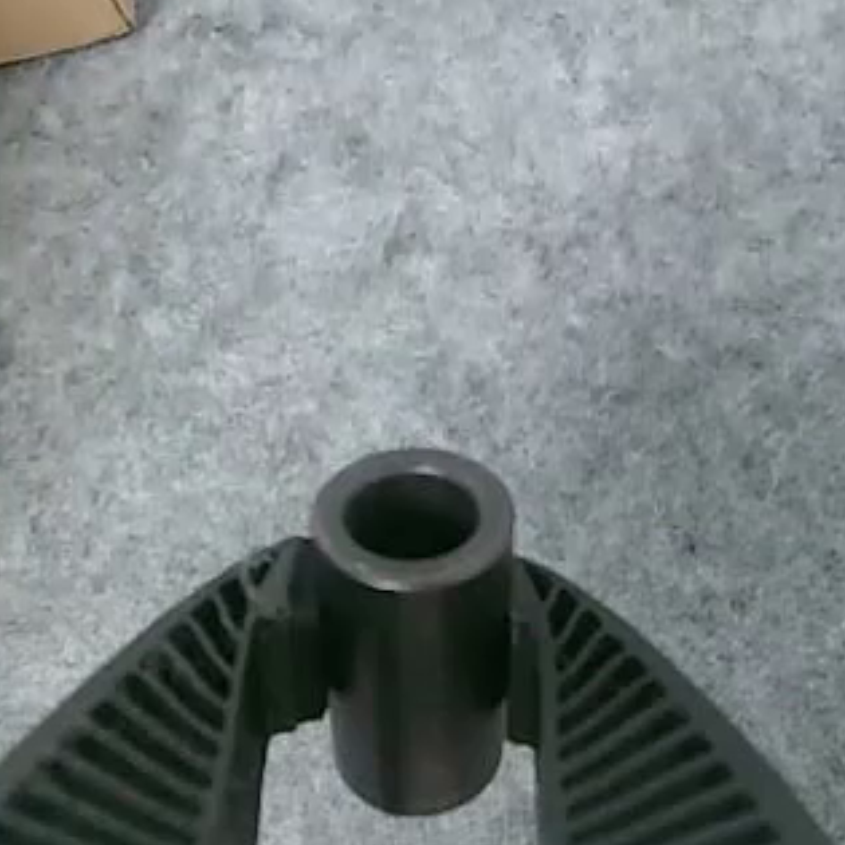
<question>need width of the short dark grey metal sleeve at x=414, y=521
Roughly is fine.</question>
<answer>about 18 millimeters</answer>
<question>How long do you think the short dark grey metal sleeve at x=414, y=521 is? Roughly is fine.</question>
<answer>about 39 millimeters</answer>
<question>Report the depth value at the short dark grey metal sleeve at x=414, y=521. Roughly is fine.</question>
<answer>about 125 millimeters</answer>
